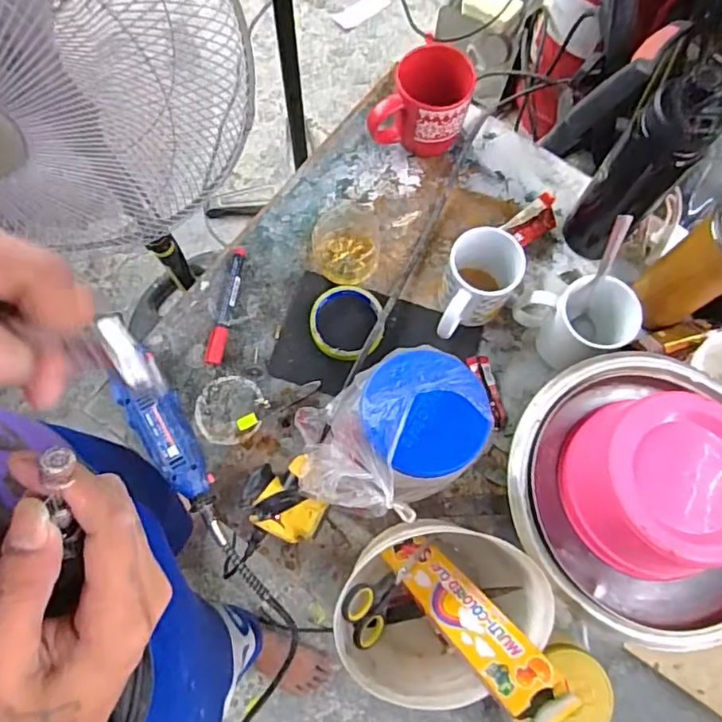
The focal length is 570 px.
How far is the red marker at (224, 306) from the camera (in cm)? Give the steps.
Edges: (240, 247), (211, 365)
Actual span across the line of sight ≈ 14.4 cm
Span in pixels = √((240 − 211)² + (365 − 247)²) = 122 px
Depth = focal length × actual span / span in pixels = 570 × 14.4 / 122 = 67.3 cm
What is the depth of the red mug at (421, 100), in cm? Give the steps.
Edges: (447, 44), (410, 153)
Actual span across the line of sight ≈ 14.5 cm
Span in pixels = √((447 − 410)² + (153 − 44)²) = 115 px
Depth = focal length × actual span / span in pixels = 570 × 14.5 / 115 = 71.9 cm
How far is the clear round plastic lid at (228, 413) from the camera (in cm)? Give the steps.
Edges: (195, 404), (267, 404)
Actual span across the line of sight ≈ 8.3 cm
Span in pixels = 267 − 195 = 72 px
Depth = focal length × actual span / span in pixels = 570 × 8.3 / 72 = 65.7 cm
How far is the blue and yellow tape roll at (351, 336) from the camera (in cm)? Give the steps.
Edges: (345, 286), (345, 361)
Actual span across the line of sight ≈ 8.8 cm
Span in pixels = 361 − 286 = 75 px
Depth = focal length × actual span / span in pixels = 570 × 8.8 / 75 = 66.9 cm
